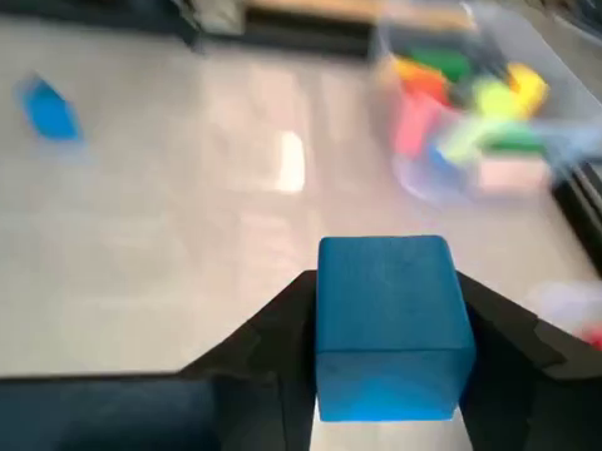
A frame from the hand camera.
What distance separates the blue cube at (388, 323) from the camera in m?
about 0.078 metres
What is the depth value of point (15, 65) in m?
about 0.362 metres
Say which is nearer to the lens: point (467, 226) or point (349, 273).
point (349, 273)
